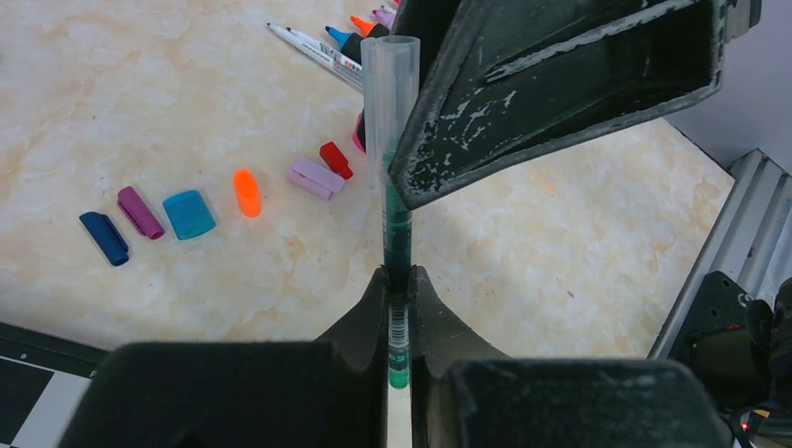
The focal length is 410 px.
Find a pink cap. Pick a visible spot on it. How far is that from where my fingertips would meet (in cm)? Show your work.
Where the fingertips would meet: pixel (402, 276), depth ≈ 14.9 cm
Pink cap: pixel (133, 207), depth ≈ 28.2 cm
Forward = object depth − fingertip depth = 28.2 − 14.9 = 13.3 cm
Right of the fingertips ≈ -19.0 cm
Down from the fingertips ≈ -3.1 cm
Straight-line distance = √(forward² + right² + down²) = √(13.3² + (-19.0)² + (-3.1)²) = 23.4 cm
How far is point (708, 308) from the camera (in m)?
0.378
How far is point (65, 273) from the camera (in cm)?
26.4
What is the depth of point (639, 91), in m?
0.102
